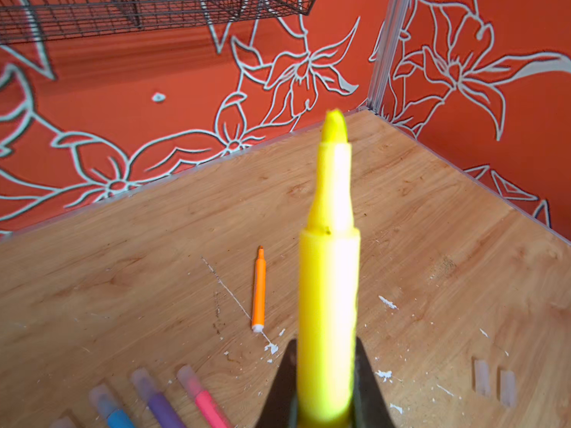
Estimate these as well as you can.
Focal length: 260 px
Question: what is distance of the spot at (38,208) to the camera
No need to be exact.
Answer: 0.48 m.

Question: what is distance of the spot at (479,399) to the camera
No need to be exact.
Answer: 0.29 m.

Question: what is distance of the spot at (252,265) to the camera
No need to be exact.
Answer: 0.42 m.

